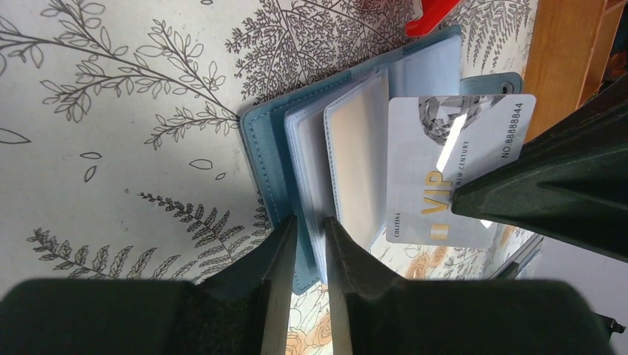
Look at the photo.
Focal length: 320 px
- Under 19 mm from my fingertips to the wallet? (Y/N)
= N
